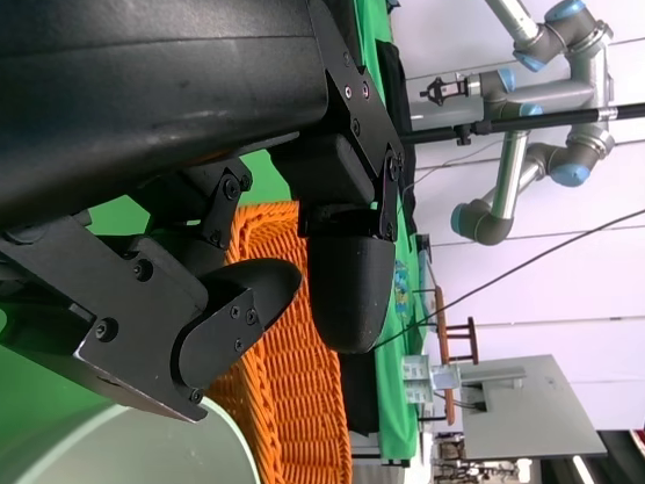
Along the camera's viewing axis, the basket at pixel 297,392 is four hundred forty-eight millimetres out.
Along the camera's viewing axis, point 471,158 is one thousand seven hundred forty-six millimetres out.
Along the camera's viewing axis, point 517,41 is one thousand three hundred seventy-three millimetres out.
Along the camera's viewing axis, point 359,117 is one hundred seventeen millimetres out.
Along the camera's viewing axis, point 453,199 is one thousand eight hundred twenty millimetres out.
